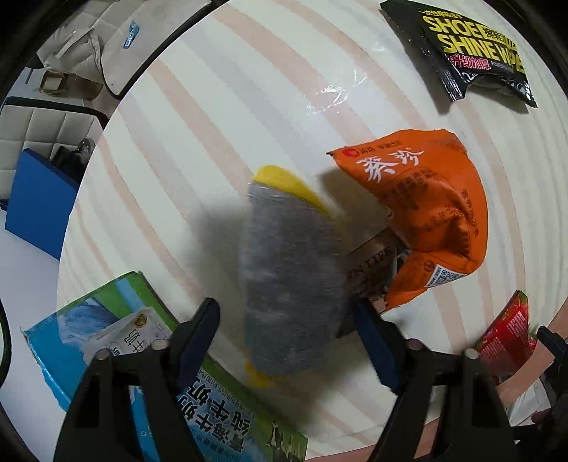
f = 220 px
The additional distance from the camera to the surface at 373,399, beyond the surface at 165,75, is 3.0 cm.
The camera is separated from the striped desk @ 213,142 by 10.4 cm.
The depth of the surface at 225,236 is 11.5 cm.
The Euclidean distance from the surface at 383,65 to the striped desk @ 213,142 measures 10.3 cm.
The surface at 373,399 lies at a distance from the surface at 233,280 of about 14.1 cm.
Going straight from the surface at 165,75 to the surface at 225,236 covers 11.8 cm.
